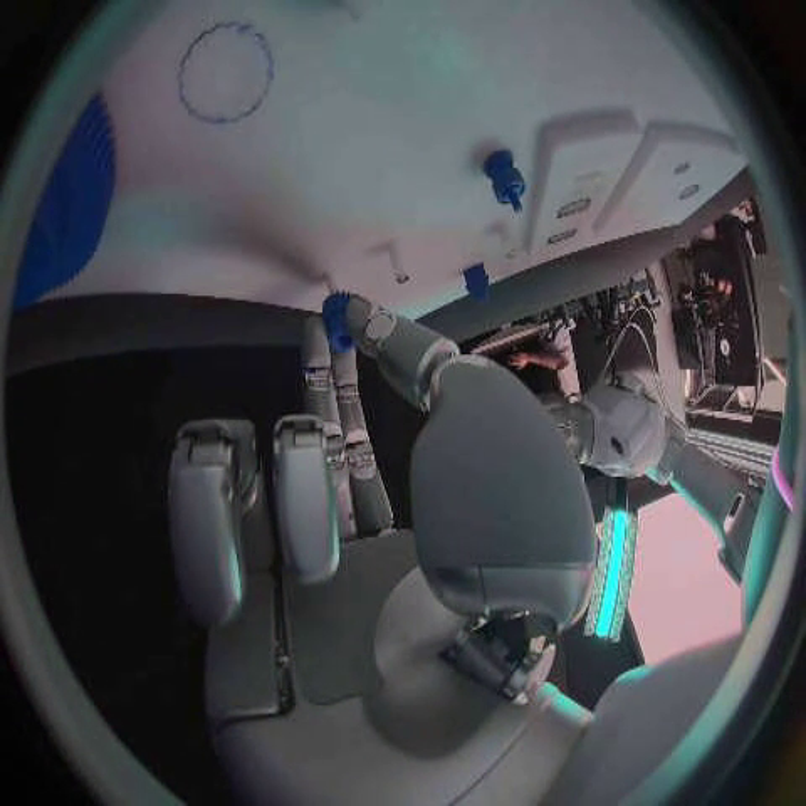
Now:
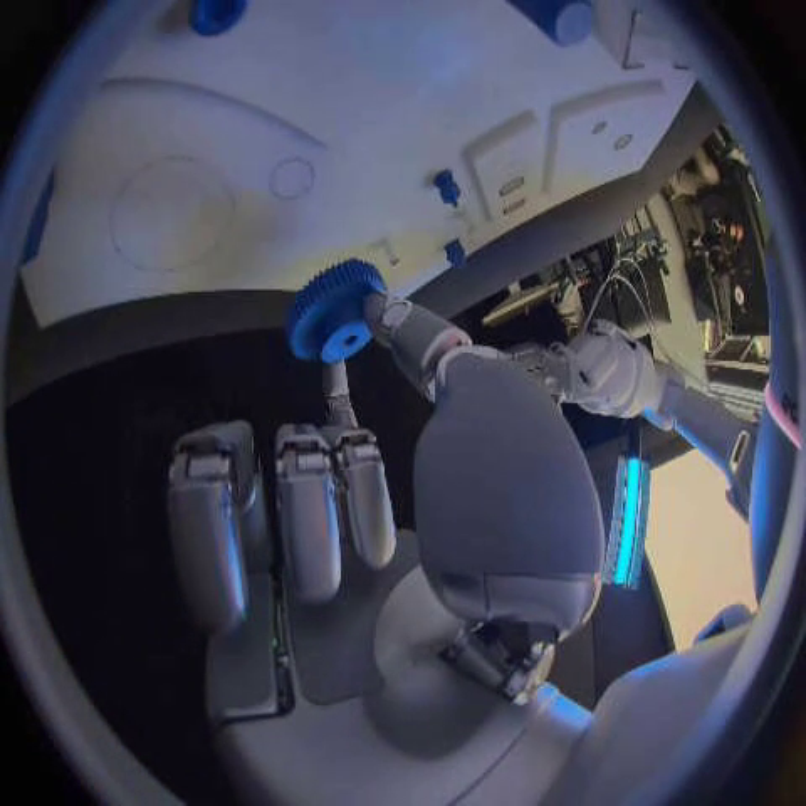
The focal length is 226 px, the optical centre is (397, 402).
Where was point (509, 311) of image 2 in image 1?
[497, 346]
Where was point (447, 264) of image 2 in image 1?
[463, 291]
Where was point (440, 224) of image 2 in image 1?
[475, 235]
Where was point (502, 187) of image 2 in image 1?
[565, 205]
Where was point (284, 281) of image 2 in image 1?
[234, 282]
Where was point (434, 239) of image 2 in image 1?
[460, 255]
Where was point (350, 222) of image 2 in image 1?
[345, 196]
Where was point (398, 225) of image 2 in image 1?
[419, 223]
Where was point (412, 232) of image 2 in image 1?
[434, 239]
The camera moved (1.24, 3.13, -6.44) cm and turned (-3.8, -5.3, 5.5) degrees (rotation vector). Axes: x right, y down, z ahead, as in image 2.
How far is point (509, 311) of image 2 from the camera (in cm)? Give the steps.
Match in image 1: (497, 346)
Lens distortion: too large to triangulate
Depth by eye ~ 151.6 cm
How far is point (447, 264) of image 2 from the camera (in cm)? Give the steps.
Match in image 1: (463, 291)
Lens distortion: too large to triangulate
Depth by eye ~ 28.0 cm
